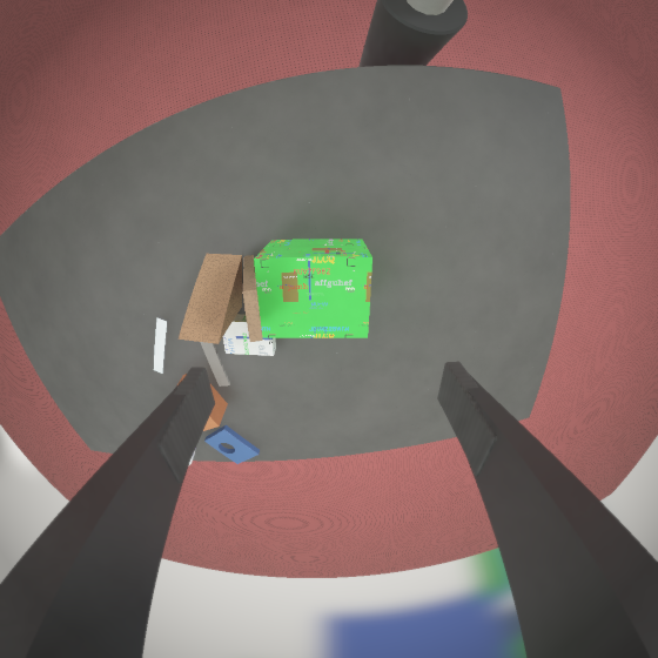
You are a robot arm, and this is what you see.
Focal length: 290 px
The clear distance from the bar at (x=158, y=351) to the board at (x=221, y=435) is 4.8 in.
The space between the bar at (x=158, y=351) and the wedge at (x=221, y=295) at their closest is 2.5 in.
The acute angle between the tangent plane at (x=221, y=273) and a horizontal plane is 54°.
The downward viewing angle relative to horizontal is 62°.
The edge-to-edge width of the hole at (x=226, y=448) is 1.1 in.
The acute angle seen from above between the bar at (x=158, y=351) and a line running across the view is 67°.
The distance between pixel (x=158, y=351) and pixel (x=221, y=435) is 6.3 in.
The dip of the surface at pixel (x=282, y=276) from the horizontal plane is 0°.
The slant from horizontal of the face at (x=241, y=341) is 0°.
